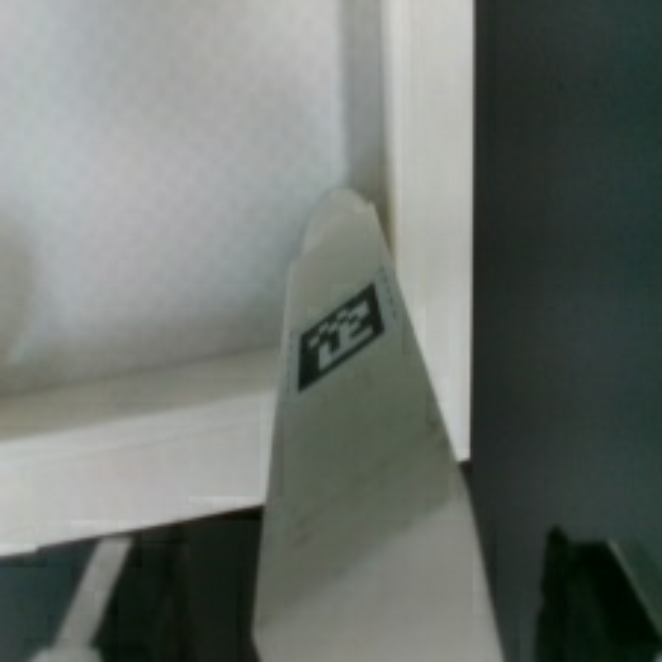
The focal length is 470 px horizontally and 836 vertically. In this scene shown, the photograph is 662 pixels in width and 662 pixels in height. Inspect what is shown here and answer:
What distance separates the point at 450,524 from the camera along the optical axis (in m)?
0.06

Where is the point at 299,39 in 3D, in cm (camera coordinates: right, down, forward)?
(-1.4, -6.1, 17.7)

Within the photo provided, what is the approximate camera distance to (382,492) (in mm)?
68

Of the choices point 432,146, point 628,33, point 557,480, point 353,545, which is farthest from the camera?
point 557,480

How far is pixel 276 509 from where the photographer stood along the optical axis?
7.7 cm

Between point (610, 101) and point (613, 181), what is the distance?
19 millimetres

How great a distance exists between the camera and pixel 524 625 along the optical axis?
239mm

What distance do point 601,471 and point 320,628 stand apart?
20.4 cm

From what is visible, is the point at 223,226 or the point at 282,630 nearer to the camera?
the point at 282,630

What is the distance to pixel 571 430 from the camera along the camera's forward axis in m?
0.22

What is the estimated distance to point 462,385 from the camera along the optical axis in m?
0.18

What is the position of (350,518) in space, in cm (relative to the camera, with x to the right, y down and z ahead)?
(0.2, 1.6, 6.8)

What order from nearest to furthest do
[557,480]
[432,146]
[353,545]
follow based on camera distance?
[353,545] < [432,146] < [557,480]

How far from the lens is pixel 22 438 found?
0.578 feet

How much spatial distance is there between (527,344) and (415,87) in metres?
0.09

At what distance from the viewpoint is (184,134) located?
0.18 meters

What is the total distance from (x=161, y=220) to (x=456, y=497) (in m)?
0.16

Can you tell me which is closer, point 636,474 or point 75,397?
point 75,397

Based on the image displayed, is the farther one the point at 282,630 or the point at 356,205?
the point at 356,205

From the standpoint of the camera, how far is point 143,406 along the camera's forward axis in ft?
0.59

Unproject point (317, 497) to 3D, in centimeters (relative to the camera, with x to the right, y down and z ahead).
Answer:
(-0.3, 1.5, 7.4)

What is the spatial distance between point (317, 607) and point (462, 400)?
4.98 inches

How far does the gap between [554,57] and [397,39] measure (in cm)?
7.2
